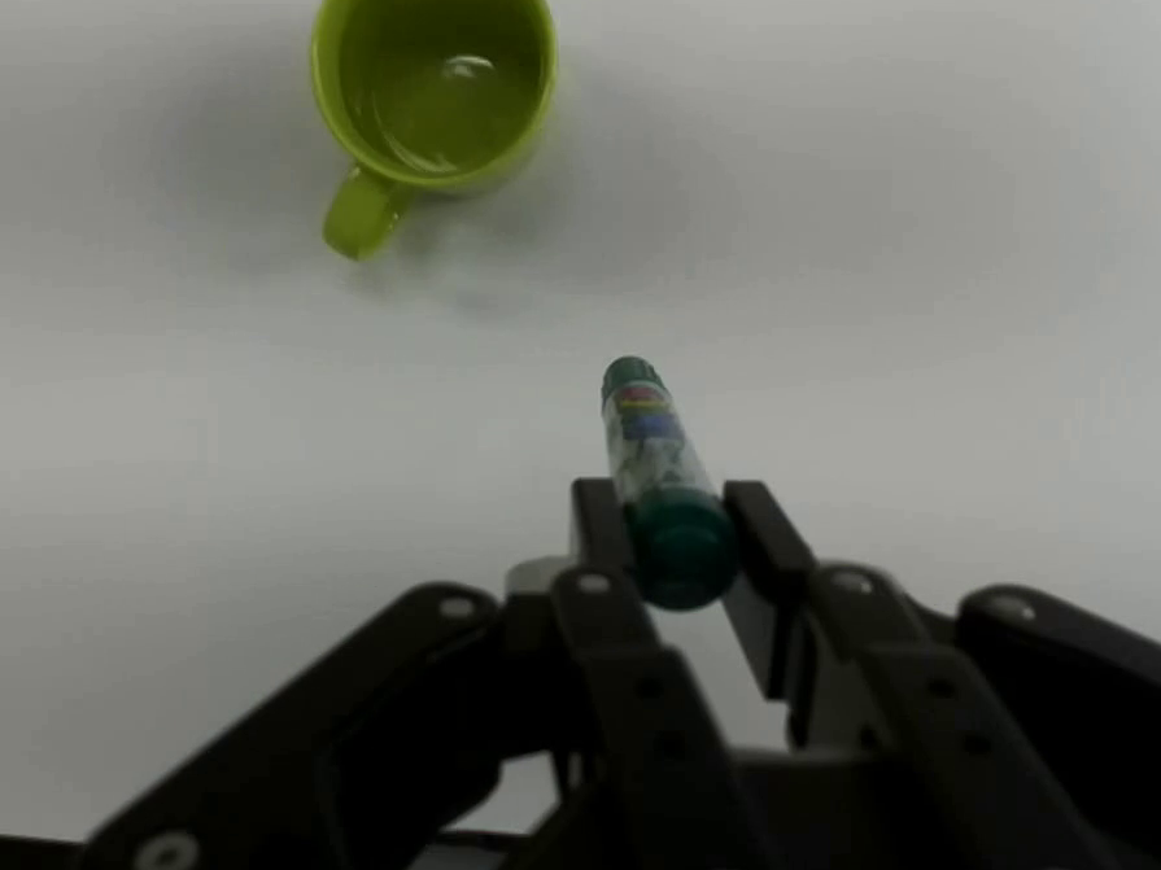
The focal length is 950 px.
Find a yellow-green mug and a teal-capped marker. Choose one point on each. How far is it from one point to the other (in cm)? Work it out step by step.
Yellow-green mug: pixel (431, 29), depth ~ 38.6 cm
Teal-capped marker: pixel (680, 524), depth ~ 15.0 cm
Gap across the image ~ 18.8 cm
Depth gap = 38.6 - 15.0 = 23.6 cm
Total distance = sqrt(gap across the image**2 + depth gap**2) = sqrt(18.8**2 + 23.6**2) = 30.2 cm
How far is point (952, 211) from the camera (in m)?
0.415
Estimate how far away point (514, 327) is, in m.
0.434
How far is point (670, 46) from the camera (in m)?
0.407
